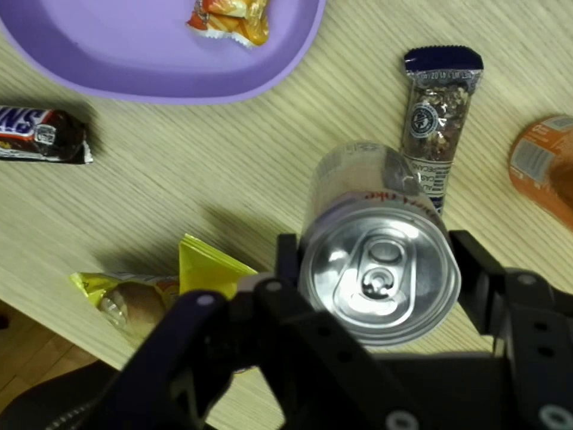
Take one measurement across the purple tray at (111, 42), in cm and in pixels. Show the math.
Real span ≈ 15.7 cm
Edges: (20, 52), (305, 52)
Span in the image = 305 − 20 = 285 px
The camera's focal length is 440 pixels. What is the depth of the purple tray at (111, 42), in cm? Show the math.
Distance from the camera = focal length × real span ÷ span in the image = 440 × 15.7 ÷ 285 = 24.2 cm
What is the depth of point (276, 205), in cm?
30.4
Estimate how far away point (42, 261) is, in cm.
32.6
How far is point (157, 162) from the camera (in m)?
0.294
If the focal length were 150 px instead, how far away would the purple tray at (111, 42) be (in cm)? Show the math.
Distance from the camera = focal length × real span ÷ span in the image = 150 × 15.7 ÷ 285 = 8.3 cm
